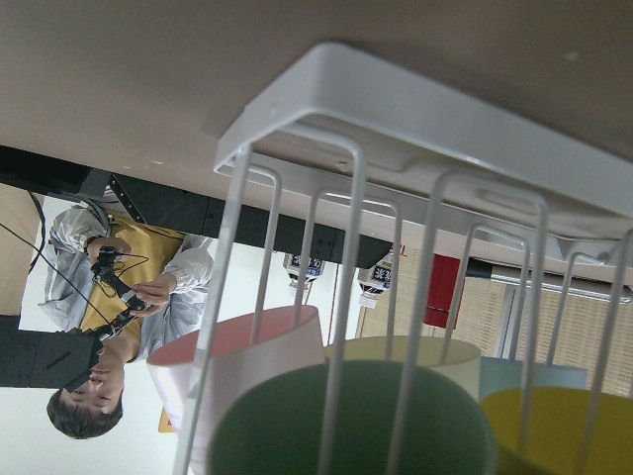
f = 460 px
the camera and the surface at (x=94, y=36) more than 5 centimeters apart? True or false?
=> true
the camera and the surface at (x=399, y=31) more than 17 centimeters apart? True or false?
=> false
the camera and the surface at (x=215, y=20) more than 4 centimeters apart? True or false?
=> true
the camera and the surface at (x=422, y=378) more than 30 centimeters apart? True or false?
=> false
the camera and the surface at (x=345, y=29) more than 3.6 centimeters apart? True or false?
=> true
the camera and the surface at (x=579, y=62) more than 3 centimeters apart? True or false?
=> true
